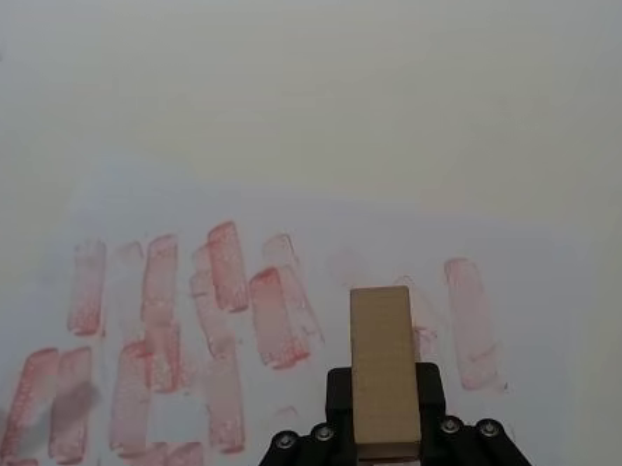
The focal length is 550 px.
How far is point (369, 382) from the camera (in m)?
0.154
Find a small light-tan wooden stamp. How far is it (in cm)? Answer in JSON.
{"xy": [384, 372], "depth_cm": 15.5}
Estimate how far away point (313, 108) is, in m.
0.267
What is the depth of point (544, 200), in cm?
22.7
